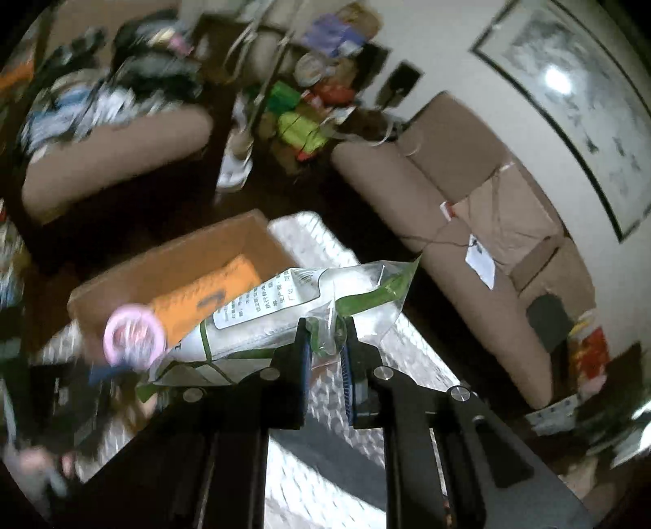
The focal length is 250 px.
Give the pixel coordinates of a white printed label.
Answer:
[263, 300]

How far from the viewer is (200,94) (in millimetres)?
681

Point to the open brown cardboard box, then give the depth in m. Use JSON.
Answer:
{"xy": [170, 261], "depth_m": 0.309}

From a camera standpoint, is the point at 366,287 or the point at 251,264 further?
the point at 251,264

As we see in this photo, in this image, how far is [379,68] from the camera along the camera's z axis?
1.307 m

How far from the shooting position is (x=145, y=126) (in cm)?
55.6

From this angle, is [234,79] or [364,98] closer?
[234,79]

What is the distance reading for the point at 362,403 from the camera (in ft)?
0.213

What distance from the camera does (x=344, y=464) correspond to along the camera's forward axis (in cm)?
37.1

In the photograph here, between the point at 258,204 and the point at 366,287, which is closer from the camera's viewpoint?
the point at 366,287

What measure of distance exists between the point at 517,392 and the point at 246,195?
1.824m

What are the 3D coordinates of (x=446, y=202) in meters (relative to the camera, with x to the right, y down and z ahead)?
(0.685, -0.333, 1.260)

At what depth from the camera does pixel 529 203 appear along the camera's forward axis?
101.4 centimetres

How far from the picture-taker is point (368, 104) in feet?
5.150

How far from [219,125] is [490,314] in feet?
4.362

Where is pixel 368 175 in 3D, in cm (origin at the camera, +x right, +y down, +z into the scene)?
(19.3, -38.0, 103.9)

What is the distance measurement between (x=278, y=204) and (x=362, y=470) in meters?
1.168

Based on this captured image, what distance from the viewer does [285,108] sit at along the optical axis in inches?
51.43

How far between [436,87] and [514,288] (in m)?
1.351
